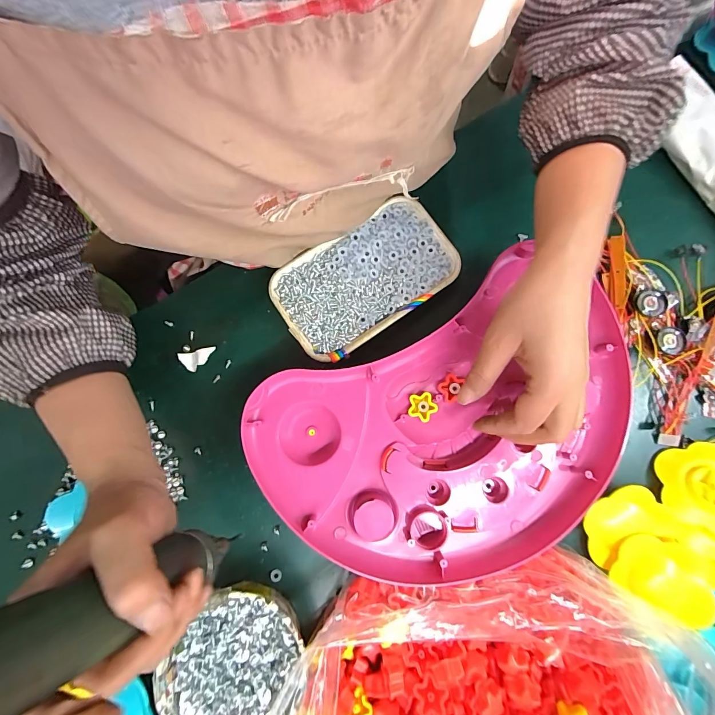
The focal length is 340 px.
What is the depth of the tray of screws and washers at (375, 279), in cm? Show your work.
Endpoints: (288, 330), (439, 228)
True span ≈ 18.3 cm
Span in pixels = √((439 − 288)² + (330 − 228)²) = 182 px
Depth = focal length × true span ÷ span in pixels = 340 × 18.3 ÷ 182 = 34.2 cm
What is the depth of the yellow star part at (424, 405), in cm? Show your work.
Endpoints: (407, 409), (438, 409)
True span ≈ 2.9 cm
Span in pixels = 438 − 407 = 31 px
Depth = focal length × true span ÷ span in pixels = 340 × 2.9 ÷ 31 = 31.8 cm
